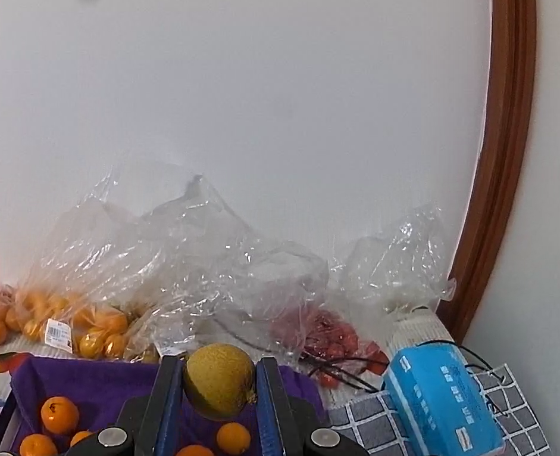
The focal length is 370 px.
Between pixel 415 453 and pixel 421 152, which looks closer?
pixel 415 453

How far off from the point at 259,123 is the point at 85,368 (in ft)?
1.207

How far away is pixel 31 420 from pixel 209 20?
0.503 meters

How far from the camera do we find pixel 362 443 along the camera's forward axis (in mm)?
341

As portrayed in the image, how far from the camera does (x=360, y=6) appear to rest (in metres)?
0.409

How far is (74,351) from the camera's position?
39.3cm

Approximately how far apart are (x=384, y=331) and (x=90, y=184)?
454 mm

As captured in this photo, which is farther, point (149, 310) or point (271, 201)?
point (271, 201)

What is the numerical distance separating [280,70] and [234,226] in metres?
0.213

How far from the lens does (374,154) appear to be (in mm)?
501

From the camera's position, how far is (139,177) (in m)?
0.451

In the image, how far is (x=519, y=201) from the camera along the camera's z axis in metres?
0.491

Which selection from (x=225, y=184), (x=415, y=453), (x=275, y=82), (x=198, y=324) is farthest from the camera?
(x=225, y=184)

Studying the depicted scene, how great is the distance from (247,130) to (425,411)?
0.386 m

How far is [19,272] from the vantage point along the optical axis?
464 millimetres

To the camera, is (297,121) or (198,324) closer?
(198,324)

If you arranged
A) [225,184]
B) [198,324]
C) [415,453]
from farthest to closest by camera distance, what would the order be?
1. [225,184]
2. [198,324]
3. [415,453]

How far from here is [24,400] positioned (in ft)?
0.983

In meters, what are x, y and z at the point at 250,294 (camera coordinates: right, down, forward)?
(-0.030, 0.070, 0.380)

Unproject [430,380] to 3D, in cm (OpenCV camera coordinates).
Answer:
(16.8, 15.5, 34.8)

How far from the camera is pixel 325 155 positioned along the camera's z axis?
0.489 m

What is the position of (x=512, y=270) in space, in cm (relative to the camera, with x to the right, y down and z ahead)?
(38.1, 5.3, 50.8)

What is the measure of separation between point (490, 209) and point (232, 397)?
1.860 feet
